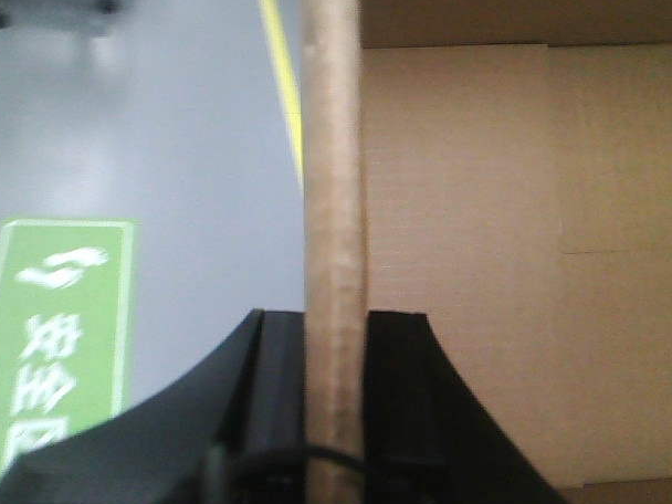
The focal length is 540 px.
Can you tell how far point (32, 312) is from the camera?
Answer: About 42.6 inches.
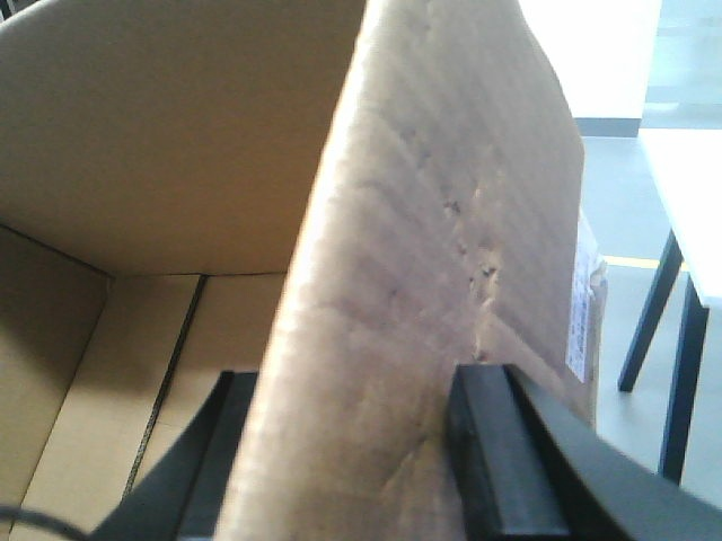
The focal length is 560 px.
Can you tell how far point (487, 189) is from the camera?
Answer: About 5.3 inches.
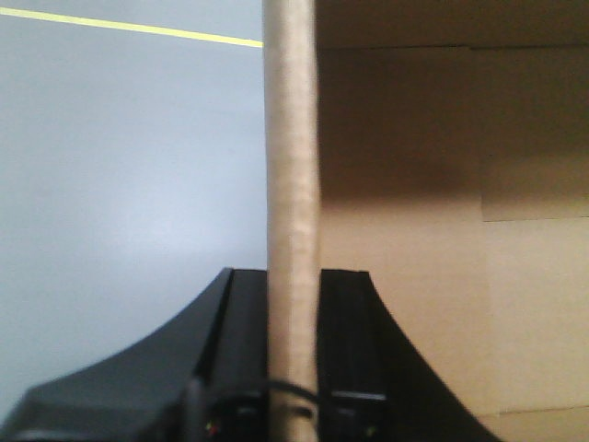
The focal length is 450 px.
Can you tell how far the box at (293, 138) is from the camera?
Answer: About 3.6 inches.
